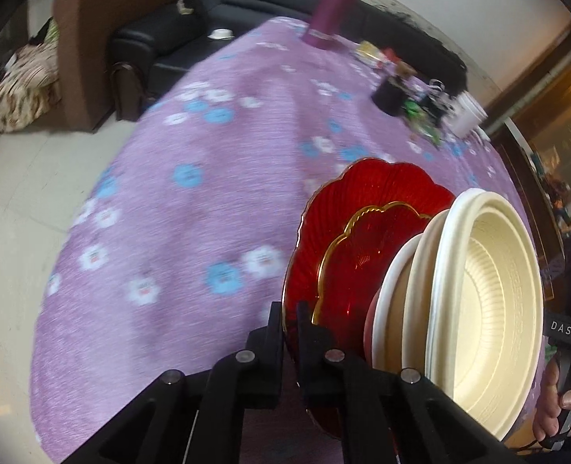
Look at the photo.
additional distance the spot at pixel [251, 83] beyond the purple floral tablecloth near [198, 232] (cm): 8
the big red plate near [372, 193] range from camera (cm): 15
distance the purple floral tablecloth near [198, 232] to the smaller red plate near [368, 252] (cm): 11
